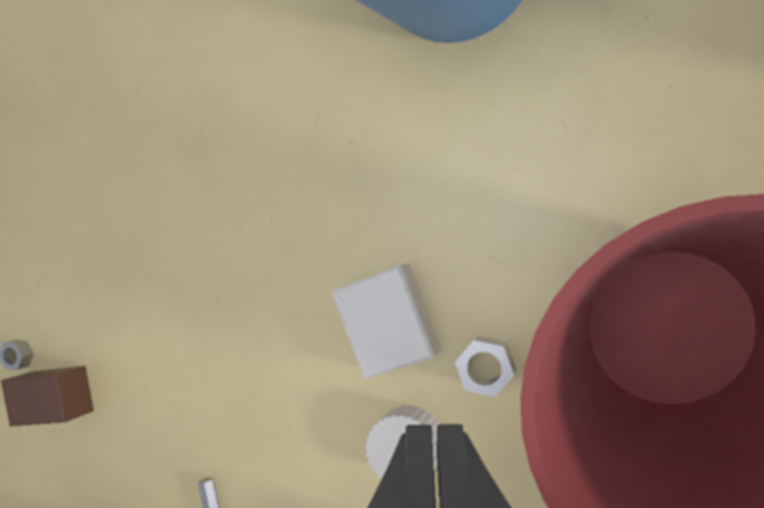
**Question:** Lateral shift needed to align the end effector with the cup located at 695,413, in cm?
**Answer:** 9.1 centimetres right

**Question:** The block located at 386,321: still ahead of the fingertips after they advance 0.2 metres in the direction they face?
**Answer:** nope

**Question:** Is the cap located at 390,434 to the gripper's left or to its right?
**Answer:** left

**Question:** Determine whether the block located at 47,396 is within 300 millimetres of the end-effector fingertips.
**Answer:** yep

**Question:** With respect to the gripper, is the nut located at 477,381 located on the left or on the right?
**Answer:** right

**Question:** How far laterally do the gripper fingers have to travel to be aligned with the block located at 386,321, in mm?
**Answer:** 14 millimetres left

